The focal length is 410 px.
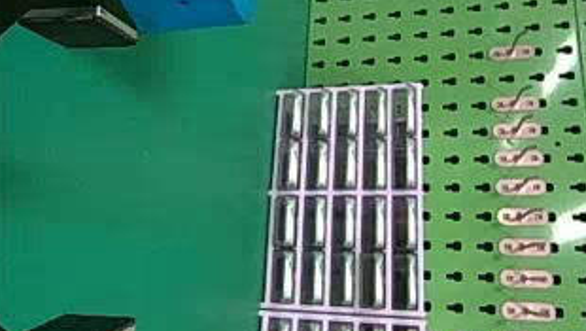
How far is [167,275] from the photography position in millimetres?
374

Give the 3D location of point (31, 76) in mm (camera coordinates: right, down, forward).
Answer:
(-151, -51, 250)

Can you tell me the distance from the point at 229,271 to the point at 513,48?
62.7 centimetres

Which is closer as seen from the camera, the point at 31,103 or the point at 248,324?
the point at 31,103

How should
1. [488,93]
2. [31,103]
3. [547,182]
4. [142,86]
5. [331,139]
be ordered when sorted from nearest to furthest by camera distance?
[31,103] < [142,86] < [331,139] < [547,182] < [488,93]

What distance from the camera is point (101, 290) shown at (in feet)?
0.990

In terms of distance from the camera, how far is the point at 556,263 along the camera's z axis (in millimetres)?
605

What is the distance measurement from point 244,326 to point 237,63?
332 millimetres

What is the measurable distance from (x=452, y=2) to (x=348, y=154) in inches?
16.45

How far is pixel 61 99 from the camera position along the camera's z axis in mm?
270

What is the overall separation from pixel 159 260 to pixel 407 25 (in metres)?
0.647

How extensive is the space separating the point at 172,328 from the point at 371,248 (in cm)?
27.6

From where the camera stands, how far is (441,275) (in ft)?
2.134

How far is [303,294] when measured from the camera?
0.558 metres

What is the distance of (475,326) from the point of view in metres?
0.615

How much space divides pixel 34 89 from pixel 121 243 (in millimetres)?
125

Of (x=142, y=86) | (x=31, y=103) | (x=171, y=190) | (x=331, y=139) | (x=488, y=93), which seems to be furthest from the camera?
(x=488, y=93)

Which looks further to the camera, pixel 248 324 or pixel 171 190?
pixel 248 324

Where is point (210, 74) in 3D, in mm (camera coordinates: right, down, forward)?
(-87, -96, 448)

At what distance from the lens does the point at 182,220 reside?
0.397 m

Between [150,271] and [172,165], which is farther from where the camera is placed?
[172,165]

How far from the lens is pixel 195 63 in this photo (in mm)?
420

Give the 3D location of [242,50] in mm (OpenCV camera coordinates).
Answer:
(-62, -145, 527)
